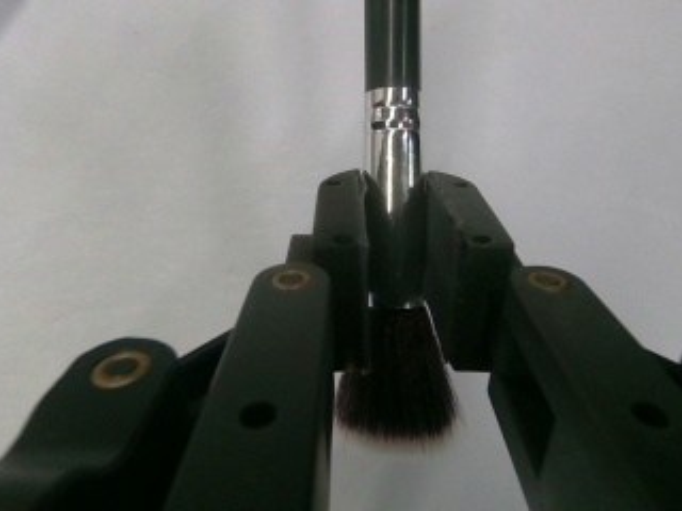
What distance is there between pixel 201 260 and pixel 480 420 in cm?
10.5

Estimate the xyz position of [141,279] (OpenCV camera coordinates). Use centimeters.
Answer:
(-6.5, 0.8, 15.6)

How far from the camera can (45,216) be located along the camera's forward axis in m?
0.160

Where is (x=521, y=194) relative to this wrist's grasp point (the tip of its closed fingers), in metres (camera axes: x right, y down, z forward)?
(0.052, -0.017, 0.051)

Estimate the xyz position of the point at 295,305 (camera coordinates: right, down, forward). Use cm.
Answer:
(-0.7, 0.8, 7.2)

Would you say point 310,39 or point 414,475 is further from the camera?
point 310,39

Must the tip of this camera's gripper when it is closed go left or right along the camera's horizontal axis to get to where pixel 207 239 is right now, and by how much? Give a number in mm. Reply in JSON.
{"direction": "left", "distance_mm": 55}

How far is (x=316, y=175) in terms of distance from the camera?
6.32 inches

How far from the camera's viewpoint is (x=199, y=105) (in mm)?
165

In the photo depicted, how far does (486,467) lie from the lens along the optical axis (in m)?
0.145

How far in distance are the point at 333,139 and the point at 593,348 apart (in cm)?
12.0

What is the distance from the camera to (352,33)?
0.168 meters

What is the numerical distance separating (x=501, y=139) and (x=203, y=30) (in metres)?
0.114

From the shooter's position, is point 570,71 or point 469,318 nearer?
point 469,318

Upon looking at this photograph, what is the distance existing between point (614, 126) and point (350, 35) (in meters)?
0.102

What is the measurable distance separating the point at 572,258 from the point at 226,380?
5.32 inches

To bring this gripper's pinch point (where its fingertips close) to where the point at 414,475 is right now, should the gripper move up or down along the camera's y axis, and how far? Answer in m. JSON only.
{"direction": "down", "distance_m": 0.074}

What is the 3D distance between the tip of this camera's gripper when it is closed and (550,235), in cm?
7.9

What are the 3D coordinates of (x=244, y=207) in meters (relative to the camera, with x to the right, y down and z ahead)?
(-0.033, -0.016, 0.159)

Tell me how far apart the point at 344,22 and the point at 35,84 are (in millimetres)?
111

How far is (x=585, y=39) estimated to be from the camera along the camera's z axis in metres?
0.168

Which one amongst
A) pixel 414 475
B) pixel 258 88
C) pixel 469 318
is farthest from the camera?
pixel 258 88

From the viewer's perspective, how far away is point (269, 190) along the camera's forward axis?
0.524 ft

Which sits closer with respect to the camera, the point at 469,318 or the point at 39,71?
the point at 469,318

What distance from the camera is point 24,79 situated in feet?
0.549

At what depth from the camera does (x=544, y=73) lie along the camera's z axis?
0.544ft

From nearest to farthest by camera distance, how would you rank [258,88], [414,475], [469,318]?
[469,318]
[414,475]
[258,88]
